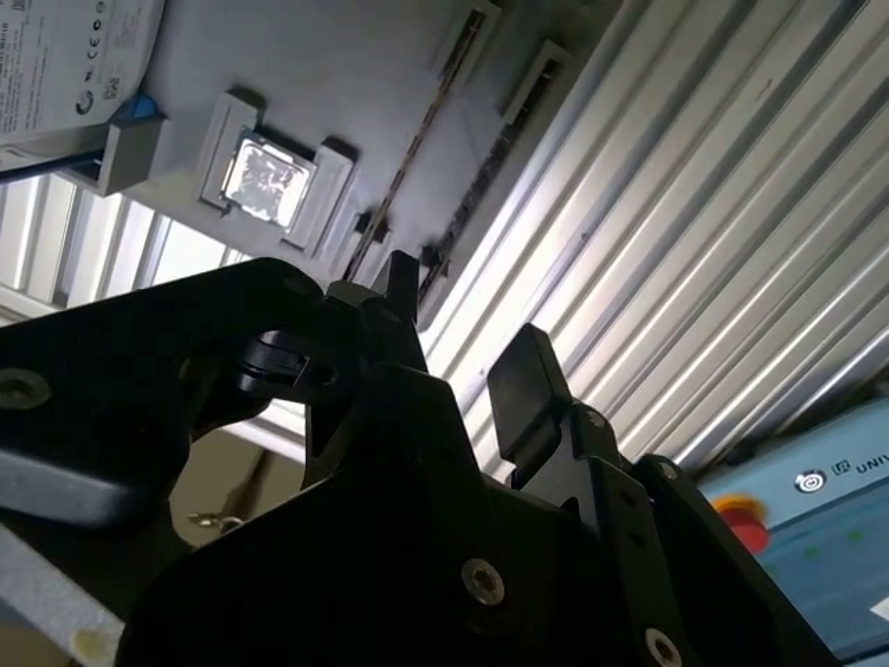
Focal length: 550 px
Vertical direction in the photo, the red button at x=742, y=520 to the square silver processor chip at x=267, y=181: up.
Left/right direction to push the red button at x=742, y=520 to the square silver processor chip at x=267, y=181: left.
